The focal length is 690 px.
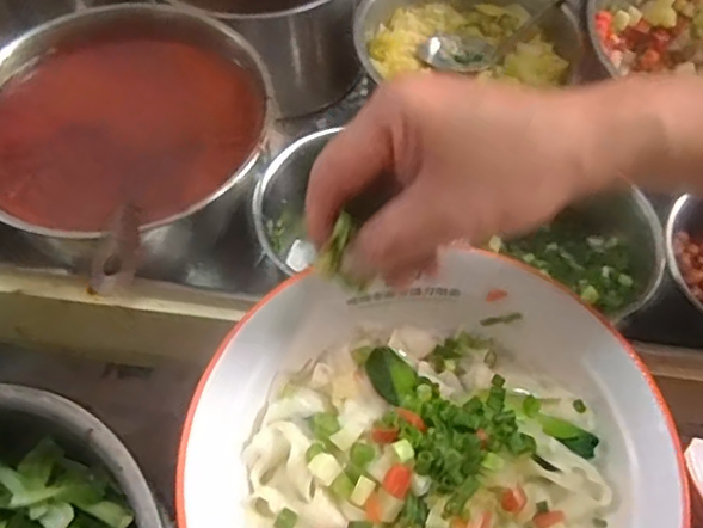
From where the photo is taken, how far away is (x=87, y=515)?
54.7 cm

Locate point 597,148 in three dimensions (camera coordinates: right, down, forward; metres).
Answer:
(0.087, -0.041, 0.237)

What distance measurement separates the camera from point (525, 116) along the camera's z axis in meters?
0.236

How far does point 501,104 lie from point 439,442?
15.4 cm

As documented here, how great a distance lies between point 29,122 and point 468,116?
11.48 inches

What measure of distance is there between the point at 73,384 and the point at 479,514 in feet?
1.401

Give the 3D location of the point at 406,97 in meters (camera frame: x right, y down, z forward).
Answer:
(0.020, -0.058, 0.239)

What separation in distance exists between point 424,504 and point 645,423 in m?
0.107

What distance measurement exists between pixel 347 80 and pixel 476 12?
112 millimetres

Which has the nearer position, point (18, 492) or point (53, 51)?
point (53, 51)

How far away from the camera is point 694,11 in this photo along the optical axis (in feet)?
1.628

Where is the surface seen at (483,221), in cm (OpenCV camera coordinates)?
(4.9, -1.6, 24.9)

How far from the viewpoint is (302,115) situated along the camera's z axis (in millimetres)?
544

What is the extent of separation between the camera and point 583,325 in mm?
336

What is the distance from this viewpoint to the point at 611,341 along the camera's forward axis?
1.071ft

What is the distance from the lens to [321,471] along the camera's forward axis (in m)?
0.302

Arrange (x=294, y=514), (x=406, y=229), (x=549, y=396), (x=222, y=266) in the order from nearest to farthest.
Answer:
1. (x=406, y=229)
2. (x=294, y=514)
3. (x=549, y=396)
4. (x=222, y=266)

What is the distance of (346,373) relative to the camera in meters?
0.341

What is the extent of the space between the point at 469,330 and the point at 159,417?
1.190ft

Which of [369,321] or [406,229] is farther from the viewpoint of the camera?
[369,321]

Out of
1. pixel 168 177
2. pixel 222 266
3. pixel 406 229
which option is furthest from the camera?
pixel 222 266

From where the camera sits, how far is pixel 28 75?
0.430m

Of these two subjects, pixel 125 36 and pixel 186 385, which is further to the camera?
pixel 186 385
